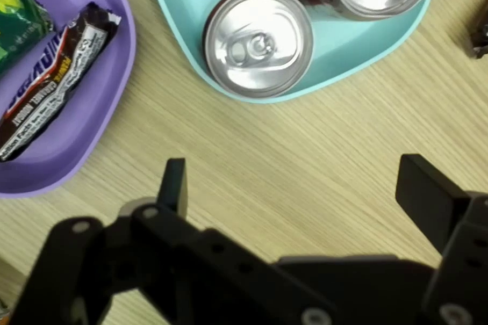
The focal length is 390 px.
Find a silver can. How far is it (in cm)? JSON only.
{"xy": [256, 31], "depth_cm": 18.9}
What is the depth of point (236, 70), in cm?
19.3
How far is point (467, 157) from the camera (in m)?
0.34
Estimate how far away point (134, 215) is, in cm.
11.5
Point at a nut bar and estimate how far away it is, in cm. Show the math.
Pixel: (77, 44)
Edges: (28, 75), (66, 102)
Size in pixels = sqrt((66 - 28)**2 + (102 - 75)**2) = 47 px
Actual size ~ 3.0 cm
Depth = focal length * actual size / size in pixels = 390 * 3.0 / 47 = 24.9 cm
